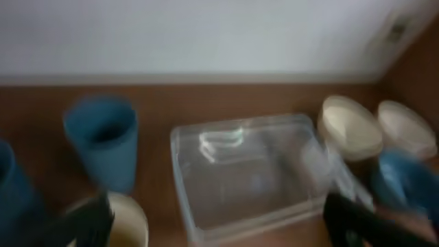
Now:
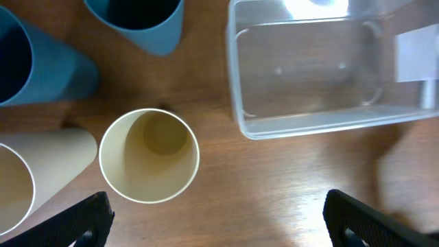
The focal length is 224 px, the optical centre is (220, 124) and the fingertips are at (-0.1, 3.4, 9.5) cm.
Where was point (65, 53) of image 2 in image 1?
[27, 189]
